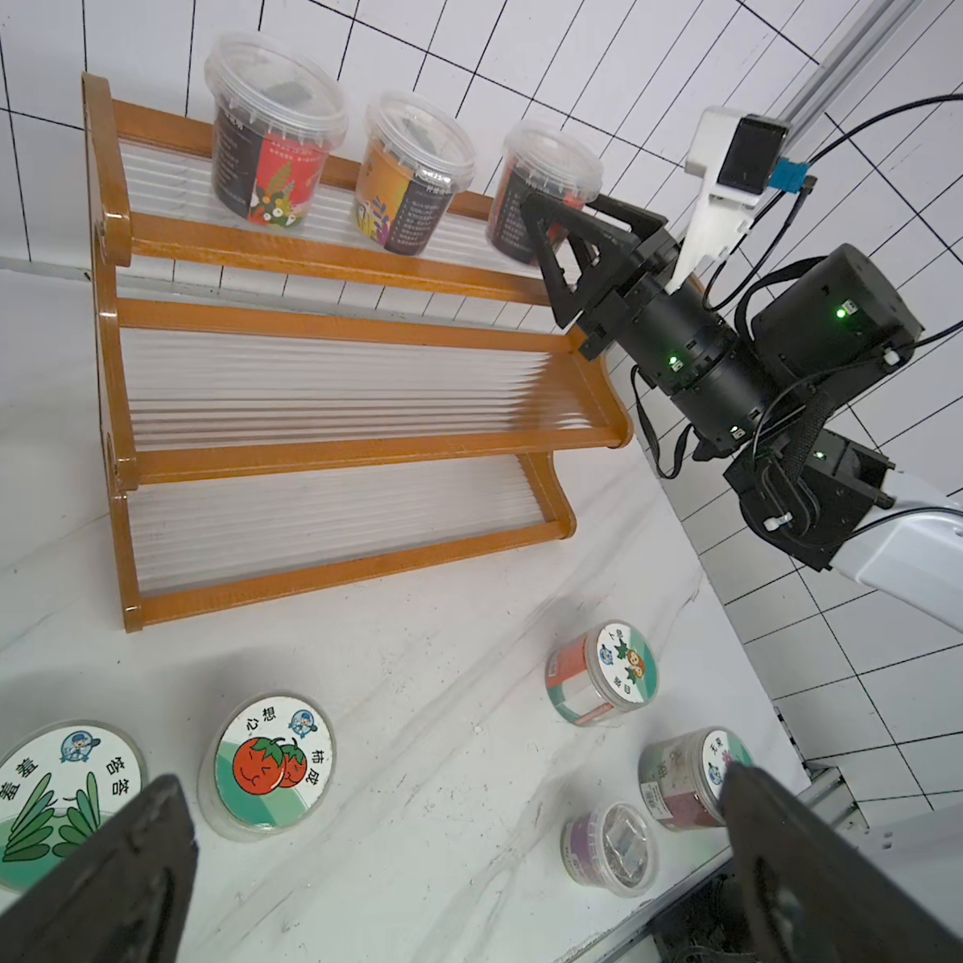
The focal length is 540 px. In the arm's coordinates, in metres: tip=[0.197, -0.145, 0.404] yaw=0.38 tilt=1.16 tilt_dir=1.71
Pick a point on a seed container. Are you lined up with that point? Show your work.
Seed container: pixel (551, 168)
Spot straight below the gripper: (184, 879)
Offset right in the picture: about 0.087 m
Offset up in the picture: about 0.336 m
Picture right, in the arm's axes = (cos(yaw), sin(yaw)) = (cos(0.38), sin(0.38)) = (0.929, 0.371)
Picture up, in the arm's axes = (-sin(yaw), cos(yaw)) = (-0.371, 0.929)
Move = offset right * picture right + offset up * picture up = 0.087 * (0.929, 0.371) + 0.336 * (-0.371, 0.929) = (-0.044, 0.344) m
New position = tip + move = (0.197, -0.145) + (-0.044, 0.344) = (0.153, 0.199) m
Distance to move = sqrt((-0.044)^2 + 0.344^2) = 0.347 m
Lined up (within 0.02 m)? 0.347 >= 0.02, so no
